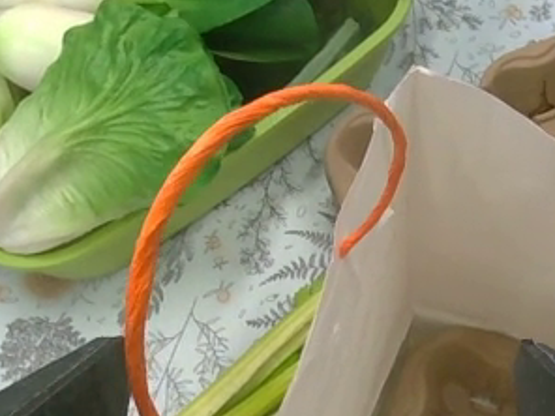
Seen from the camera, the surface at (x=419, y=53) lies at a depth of 59 cm.
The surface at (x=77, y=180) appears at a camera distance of 42 cm.
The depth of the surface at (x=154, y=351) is 49 cm.
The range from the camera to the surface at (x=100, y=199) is 42 cm.
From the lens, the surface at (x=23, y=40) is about 47 cm away.
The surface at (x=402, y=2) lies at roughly 51 cm from the camera.
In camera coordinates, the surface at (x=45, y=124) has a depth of 42 cm.
